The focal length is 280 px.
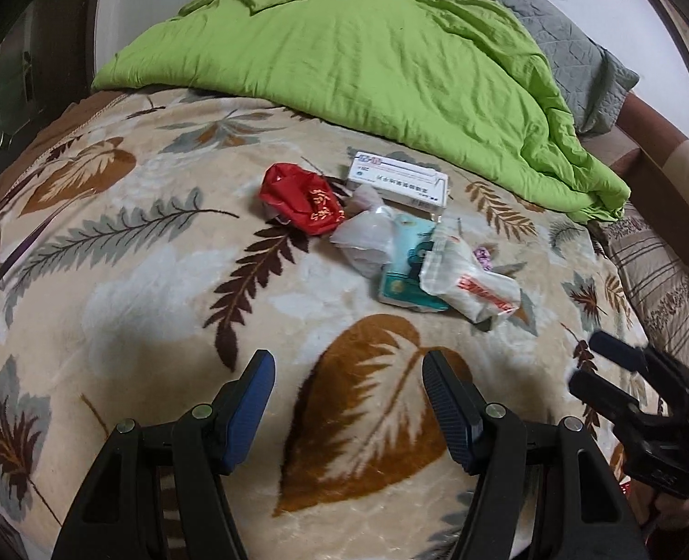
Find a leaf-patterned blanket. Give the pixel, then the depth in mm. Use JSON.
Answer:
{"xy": [144, 273], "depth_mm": 170}

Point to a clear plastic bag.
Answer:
[366, 239]

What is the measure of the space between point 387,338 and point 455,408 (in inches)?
5.00

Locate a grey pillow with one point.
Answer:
(576, 53)

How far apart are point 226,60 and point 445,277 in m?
0.46

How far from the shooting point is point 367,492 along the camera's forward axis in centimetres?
12.9

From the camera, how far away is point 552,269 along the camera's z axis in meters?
0.35

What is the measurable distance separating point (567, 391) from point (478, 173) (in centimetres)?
39.3

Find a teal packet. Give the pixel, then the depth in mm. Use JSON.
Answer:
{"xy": [404, 273], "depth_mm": 213}

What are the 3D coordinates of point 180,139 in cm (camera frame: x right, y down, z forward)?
(-20.5, -17.5, 27.6)

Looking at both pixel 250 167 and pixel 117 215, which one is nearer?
pixel 117 215

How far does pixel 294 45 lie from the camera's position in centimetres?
34.3

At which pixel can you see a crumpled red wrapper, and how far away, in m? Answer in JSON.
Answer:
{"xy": [303, 199], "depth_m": 0.230}

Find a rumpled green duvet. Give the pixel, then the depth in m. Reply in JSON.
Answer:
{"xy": [374, 67], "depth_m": 0.383}

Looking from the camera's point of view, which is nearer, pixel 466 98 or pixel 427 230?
pixel 427 230

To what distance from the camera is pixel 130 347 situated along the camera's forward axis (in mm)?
136

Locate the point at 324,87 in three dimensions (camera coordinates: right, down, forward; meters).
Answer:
(-0.034, -0.309, 0.375)

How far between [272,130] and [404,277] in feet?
0.93

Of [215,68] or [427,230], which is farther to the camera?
[215,68]

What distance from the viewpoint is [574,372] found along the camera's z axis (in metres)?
0.23

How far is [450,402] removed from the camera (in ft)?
0.27

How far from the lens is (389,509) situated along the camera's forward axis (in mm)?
125

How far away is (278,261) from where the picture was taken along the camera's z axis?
0.22 m
